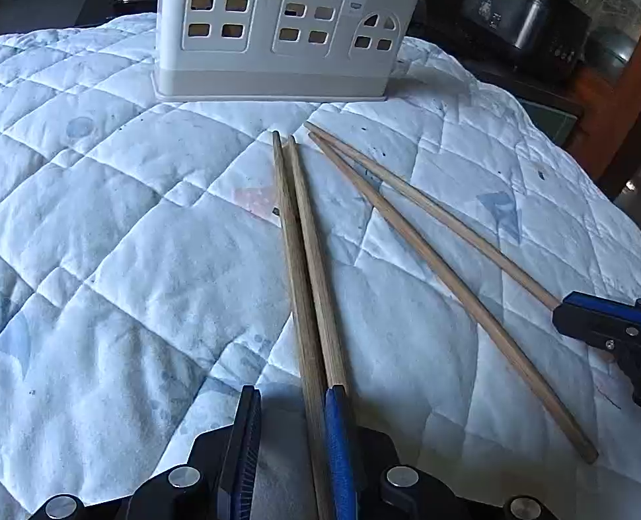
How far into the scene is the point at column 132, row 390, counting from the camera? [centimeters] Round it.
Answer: 12 centimetres
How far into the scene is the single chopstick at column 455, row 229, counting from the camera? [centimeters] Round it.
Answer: 22 centimetres
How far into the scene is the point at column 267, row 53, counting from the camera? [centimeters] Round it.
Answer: 26 centimetres
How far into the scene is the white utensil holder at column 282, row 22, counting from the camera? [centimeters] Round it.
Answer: 24 centimetres
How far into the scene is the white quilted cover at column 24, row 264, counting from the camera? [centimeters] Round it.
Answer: 14 centimetres
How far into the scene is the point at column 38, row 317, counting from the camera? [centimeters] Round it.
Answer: 13 centimetres
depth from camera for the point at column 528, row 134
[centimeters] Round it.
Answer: 40 centimetres
